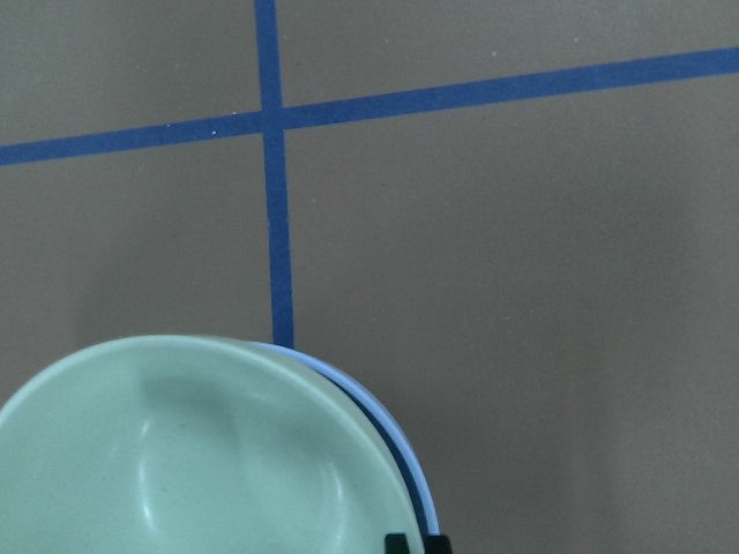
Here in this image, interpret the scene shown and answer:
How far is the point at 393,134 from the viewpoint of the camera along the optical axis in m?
0.230

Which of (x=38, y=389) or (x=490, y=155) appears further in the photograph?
(x=490, y=155)

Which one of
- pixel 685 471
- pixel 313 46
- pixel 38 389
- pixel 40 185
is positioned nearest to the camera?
pixel 38 389

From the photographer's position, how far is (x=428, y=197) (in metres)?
0.226

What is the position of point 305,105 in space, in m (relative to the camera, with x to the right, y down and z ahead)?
(-0.029, -0.076, 0.238)

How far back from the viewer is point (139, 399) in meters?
0.185

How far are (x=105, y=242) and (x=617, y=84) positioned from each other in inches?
9.36

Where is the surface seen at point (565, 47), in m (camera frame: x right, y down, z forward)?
(0.080, -0.093, 0.217)

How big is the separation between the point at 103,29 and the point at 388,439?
0.774 ft

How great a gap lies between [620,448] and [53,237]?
274 millimetres

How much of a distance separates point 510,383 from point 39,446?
172mm

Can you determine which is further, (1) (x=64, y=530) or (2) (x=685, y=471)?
(2) (x=685, y=471)

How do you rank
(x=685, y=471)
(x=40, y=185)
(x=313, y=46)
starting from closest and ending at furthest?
(x=685, y=471) < (x=313, y=46) < (x=40, y=185)

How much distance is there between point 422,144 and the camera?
0.745ft

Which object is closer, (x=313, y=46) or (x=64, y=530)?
(x=64, y=530)

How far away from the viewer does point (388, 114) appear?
23.0cm

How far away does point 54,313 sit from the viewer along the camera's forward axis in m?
0.261

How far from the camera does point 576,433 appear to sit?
21.2 centimetres

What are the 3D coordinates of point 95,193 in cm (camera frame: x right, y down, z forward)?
(-13.3, -4.0, 25.8)

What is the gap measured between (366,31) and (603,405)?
18.5 centimetres

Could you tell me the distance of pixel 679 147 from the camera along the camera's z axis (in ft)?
0.679

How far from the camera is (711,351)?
0.203 m
